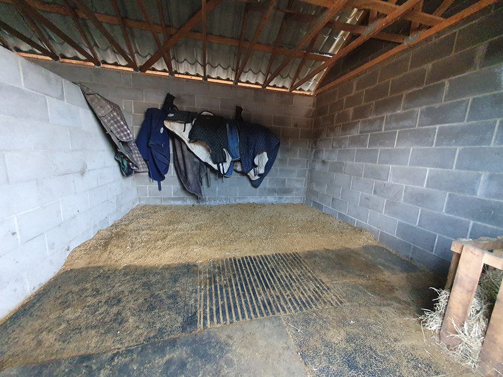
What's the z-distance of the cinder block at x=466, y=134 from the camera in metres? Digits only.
1.29

